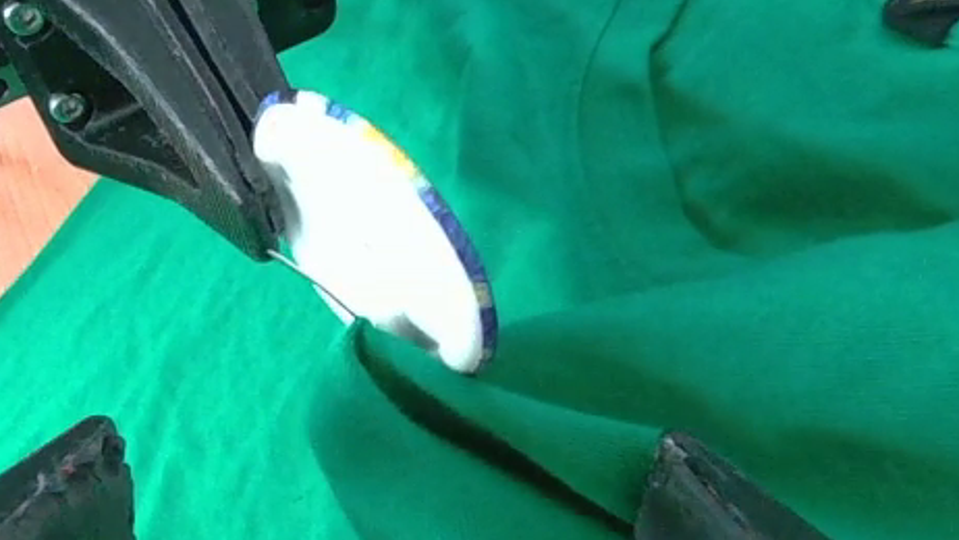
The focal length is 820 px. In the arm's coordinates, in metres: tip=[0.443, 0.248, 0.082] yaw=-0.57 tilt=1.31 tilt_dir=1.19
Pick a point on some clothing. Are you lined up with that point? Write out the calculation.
Clothing: pixel (746, 204)
Spot straight below the gripper: (433, 485)
Gap right in the image ~ 0.043 m
Gap up in the image ~ 0.065 m
Image right, in the arm's axes = (cos(yaw), sin(yaw)) = (cos(-0.57), sin(-0.57)) = (0.842, -0.540)
Image up, in the arm's axes = (-sin(yaw), cos(yaw)) = (0.540, 0.842)
Move = gap right * image right + gap up * image up = 0.043 * (0.842, -0.540) + 0.065 * (0.540, 0.842) = (0.071, 0.032) m
New position = tip + move = (0.443, 0.248) + (0.071, 0.032) = (0.514, 0.280) m
Length of the move = sqrt(0.071**2 + 0.032**2) = 0.078 m
Lined up (within 0.02 m)? 0.078 >= 0.02, so no
